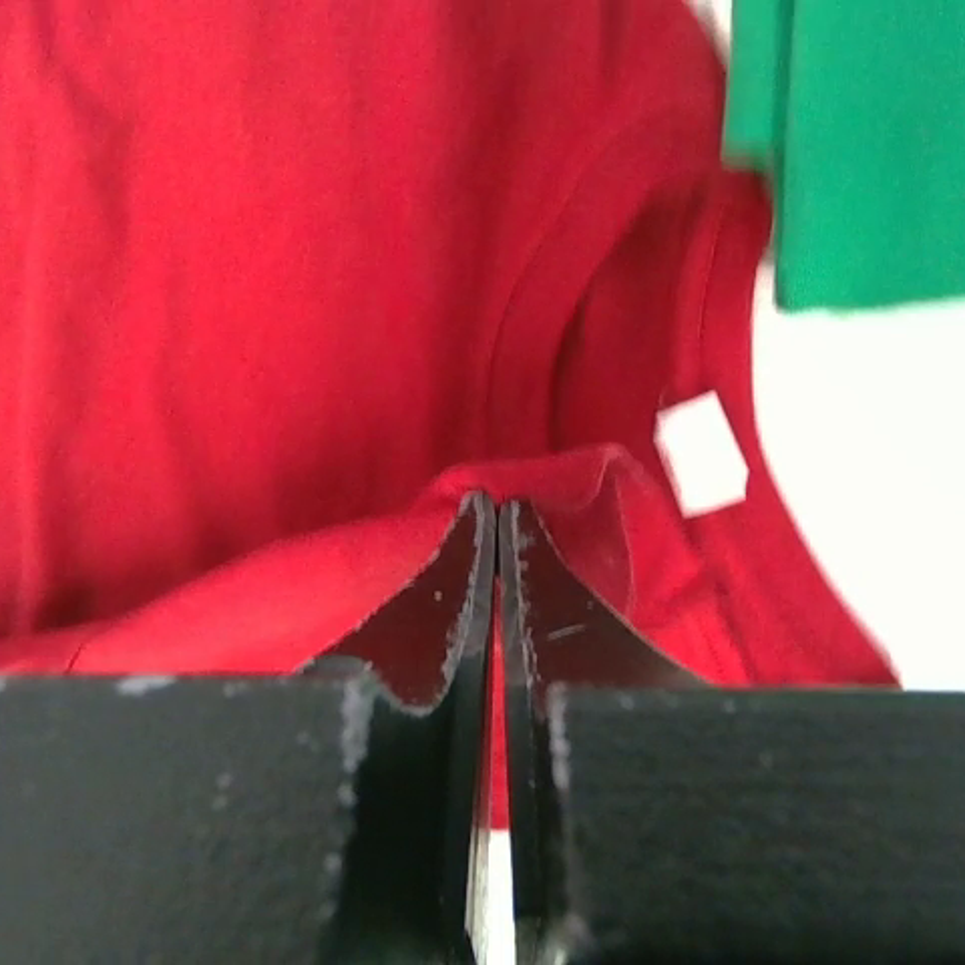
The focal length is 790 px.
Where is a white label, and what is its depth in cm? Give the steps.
Pixel: (696, 437)
Endpoints: (682, 402), (721, 507)
Span in the image = √((721 - 682)² + (507 - 402)²) = 112 px
Physical span ≈ 3.2 cm
Distance from the camera = focal length × physical span / span in the image = 790 × 3.2 / 112 = 22.6 cm
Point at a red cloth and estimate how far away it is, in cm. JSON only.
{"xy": [228, 282], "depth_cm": 25.3}
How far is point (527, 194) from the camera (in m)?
0.243
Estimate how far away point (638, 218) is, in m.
0.231
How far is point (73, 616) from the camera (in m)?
0.306
